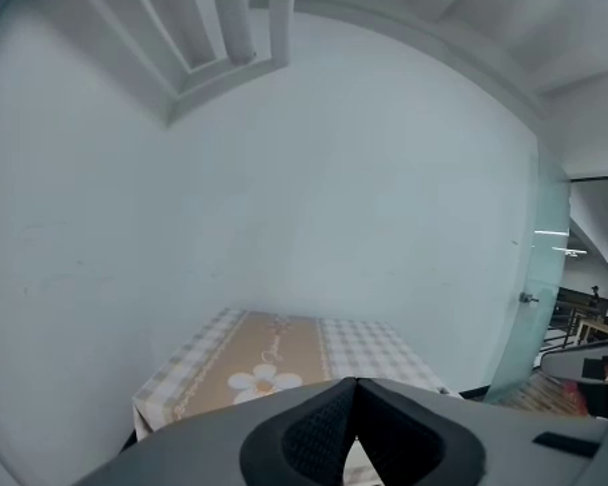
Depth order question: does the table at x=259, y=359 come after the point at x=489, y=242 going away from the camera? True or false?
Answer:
false
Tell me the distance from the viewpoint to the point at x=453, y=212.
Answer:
Depth: 99.1 centimetres.
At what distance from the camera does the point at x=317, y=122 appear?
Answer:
The point at x=317, y=122 sits about 96.2 centimetres away.
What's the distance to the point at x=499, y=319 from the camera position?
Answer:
Close to 101.6 centimetres.
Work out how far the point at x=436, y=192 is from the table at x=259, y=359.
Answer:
Somewhere around 115.9 centimetres.
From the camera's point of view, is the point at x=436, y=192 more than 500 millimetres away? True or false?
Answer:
true
